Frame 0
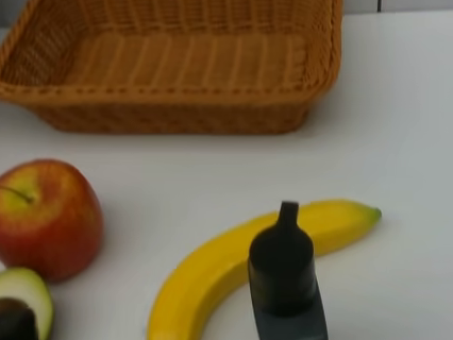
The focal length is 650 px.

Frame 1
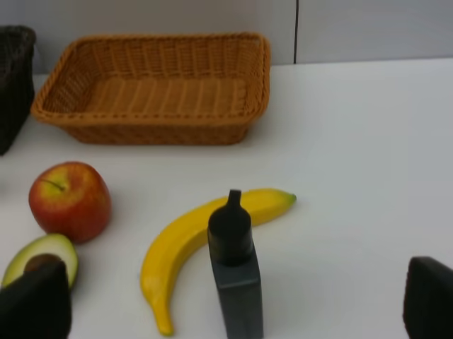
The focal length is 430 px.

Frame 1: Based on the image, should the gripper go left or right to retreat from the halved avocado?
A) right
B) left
A) right
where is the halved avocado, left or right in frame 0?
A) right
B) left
B) left
